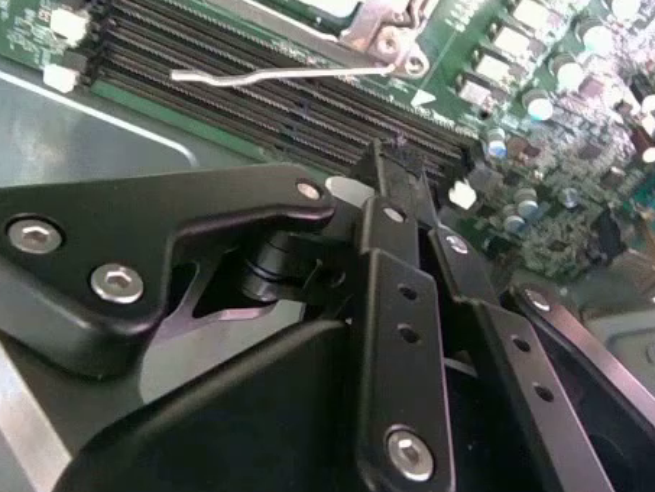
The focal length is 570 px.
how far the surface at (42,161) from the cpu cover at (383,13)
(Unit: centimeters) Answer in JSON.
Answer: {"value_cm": 11.8}
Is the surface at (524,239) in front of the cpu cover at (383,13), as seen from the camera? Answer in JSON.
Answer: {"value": false}
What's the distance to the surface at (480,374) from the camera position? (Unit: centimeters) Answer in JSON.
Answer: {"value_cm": 9.0}
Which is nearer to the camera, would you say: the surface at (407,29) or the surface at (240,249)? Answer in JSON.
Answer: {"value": "surface at (240,249)"}
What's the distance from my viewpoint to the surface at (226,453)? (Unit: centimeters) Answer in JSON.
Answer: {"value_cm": 6.4}
